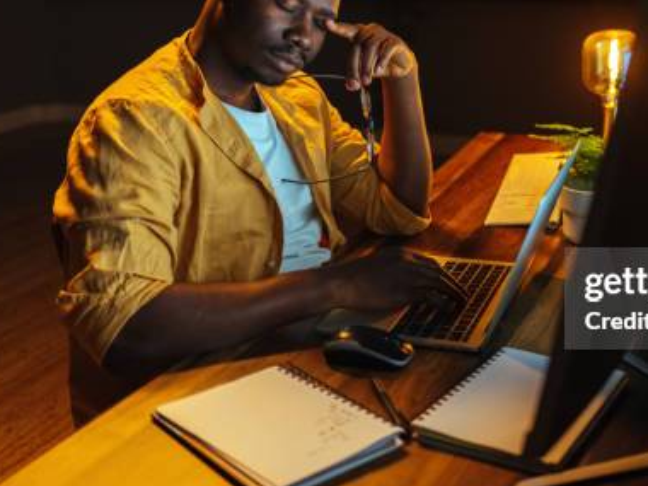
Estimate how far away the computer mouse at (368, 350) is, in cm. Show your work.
Endpoints: (324, 343), (414, 352)
Real span ≈ 10.6 cm
Span in pixels = √((414 − 324)² + (352 − 343)²) = 90 px
Focal length ≈ 1010 px
Distance = focal length × real span / span in pixels = 1010 × 10.6 / 90 = 119.0 cm
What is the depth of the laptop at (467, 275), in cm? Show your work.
Endpoints: (320, 330), (579, 153)
Real span ≈ 40.5 cm
Span in pixels = √((579 − 320)² + (330 − 153)²) = 314 px
Distance = focal length × real span / span in pixels = 1010 × 40.5 / 314 = 130.3 cm
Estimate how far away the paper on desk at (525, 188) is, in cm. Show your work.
Endpoints: (485, 218), (560, 218)
Real span ≈ 14.1 cm
Span in pixels = 560 − 485 = 75 px
Distance = focal length × real span / span in pixels = 1010 × 14.1 / 75 = 189.9 cm
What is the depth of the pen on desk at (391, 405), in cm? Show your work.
Endpoints: (369, 378), (412, 437)
Real span ≈ 7.7 cm
Span in pixels = √((412 − 369)² + (437 − 378)²) = 73 px
Distance = focal length × real span / span in pixels = 1010 × 7.7 / 73 = 106.5 cm
